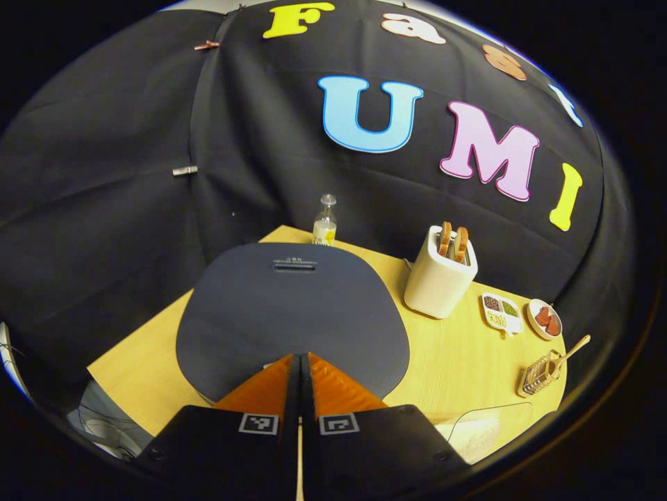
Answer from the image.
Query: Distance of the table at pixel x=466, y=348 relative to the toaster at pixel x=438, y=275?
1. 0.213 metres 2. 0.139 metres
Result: 1.
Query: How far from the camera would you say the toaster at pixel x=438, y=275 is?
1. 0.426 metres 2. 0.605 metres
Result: 1.
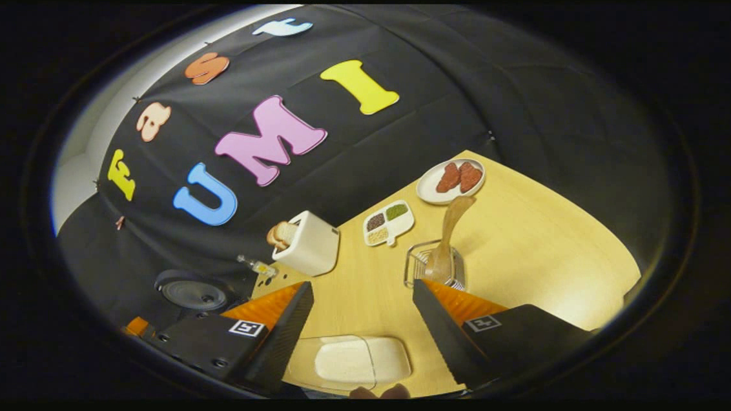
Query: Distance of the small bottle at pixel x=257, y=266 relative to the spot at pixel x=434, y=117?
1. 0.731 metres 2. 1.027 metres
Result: 2.
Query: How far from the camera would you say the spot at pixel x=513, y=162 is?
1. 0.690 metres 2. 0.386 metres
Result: 1.
